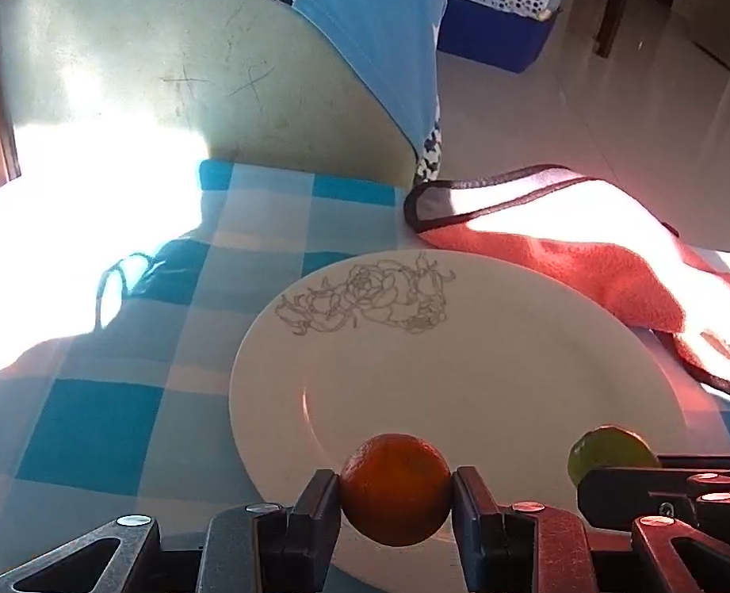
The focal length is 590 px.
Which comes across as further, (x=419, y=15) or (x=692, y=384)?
(x=419, y=15)

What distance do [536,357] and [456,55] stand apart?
65.11 inches

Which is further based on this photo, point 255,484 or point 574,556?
point 255,484

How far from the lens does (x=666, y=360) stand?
0.298 metres

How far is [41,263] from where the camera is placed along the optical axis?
1.025 feet

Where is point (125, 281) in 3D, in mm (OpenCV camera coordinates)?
(-132, -10, 307)

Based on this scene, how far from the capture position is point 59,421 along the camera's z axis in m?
0.231

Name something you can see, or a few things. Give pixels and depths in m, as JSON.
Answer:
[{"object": "small orange", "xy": [396, 488], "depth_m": 0.136}, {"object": "white plate", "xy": [479, 347], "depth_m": 0.285}]

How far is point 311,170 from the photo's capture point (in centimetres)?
41.3

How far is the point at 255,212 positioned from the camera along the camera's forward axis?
37.0 centimetres

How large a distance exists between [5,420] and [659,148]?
63.13 inches

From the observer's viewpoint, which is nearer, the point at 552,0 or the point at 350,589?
the point at 350,589

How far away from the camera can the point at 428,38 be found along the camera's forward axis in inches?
14.16

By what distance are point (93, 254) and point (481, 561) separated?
0.985 feet

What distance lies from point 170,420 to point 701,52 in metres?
3.324

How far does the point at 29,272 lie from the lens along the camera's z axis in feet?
1.007

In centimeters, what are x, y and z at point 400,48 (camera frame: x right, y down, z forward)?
(2.1, -15.9, 35.6)

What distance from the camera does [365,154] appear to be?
407 millimetres
